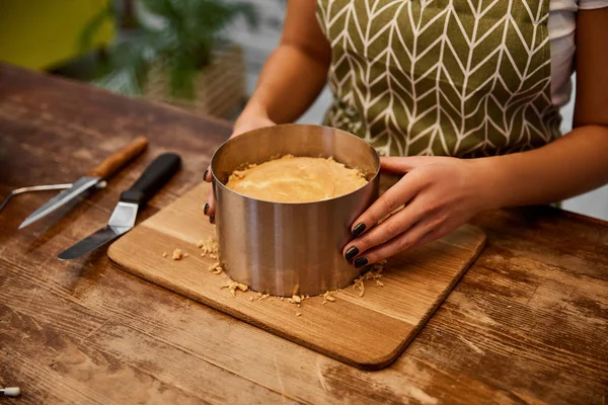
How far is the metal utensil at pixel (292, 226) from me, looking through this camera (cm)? About 88.0 cm.
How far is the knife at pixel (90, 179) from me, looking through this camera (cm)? About 110.2 cm.
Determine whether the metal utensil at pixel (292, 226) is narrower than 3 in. No.
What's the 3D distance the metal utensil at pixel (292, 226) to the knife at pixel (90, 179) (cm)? About 32.4 cm.
